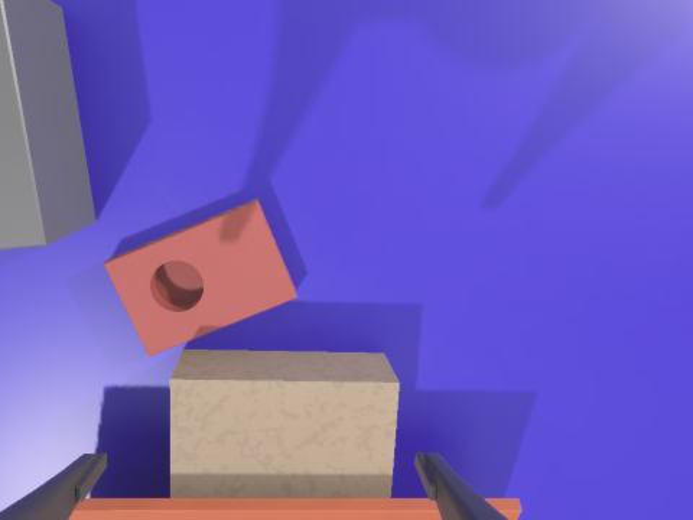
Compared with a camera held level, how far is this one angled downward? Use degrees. 76
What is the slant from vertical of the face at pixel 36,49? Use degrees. 0
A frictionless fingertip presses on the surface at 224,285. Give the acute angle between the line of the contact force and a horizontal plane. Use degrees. 90
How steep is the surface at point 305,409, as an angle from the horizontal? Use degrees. 0
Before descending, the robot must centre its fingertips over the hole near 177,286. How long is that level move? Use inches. 2
